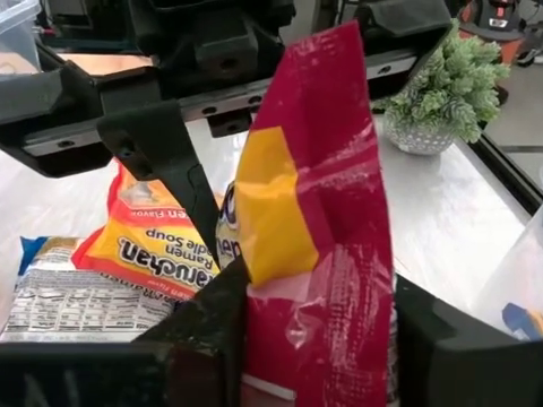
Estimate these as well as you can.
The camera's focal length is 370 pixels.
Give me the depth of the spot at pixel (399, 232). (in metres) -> 0.375 m
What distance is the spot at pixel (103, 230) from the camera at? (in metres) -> 0.235 m
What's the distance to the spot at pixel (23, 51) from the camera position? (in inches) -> 13.5 in
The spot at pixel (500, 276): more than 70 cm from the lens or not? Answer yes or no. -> no
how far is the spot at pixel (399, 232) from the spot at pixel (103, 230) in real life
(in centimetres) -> 27.8 cm
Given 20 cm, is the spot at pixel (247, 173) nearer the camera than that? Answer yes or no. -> yes
